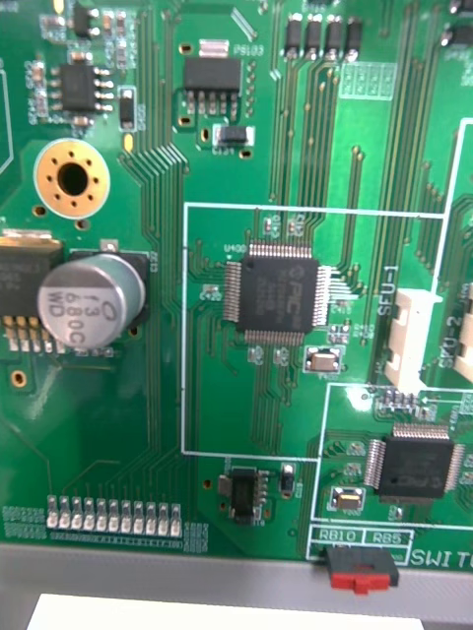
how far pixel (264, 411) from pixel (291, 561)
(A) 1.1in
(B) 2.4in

A

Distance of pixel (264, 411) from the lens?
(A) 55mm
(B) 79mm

A

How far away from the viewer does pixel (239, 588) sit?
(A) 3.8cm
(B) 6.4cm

B

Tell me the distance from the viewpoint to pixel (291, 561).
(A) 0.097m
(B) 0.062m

B

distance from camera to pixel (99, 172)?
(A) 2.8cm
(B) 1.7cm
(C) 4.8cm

C

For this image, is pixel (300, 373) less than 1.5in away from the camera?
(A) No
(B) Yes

A

